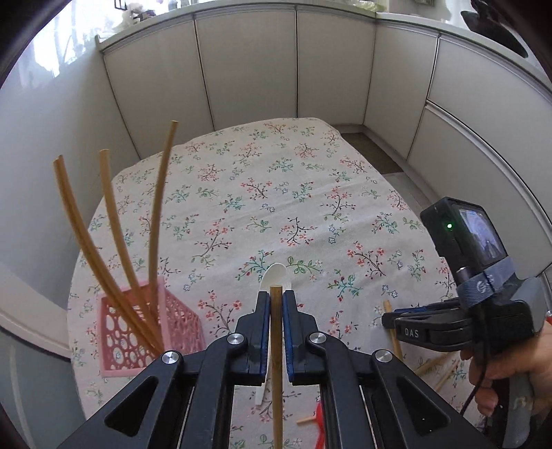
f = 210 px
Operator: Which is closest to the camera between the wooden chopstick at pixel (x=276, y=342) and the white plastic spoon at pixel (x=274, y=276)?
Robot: The wooden chopstick is the nearer one.
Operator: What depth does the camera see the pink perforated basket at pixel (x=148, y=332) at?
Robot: It's 6.3 inches away.
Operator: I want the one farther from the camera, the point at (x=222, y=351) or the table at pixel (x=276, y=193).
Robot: The table at pixel (x=276, y=193).
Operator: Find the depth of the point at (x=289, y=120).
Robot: Estimated at 19.4 inches.
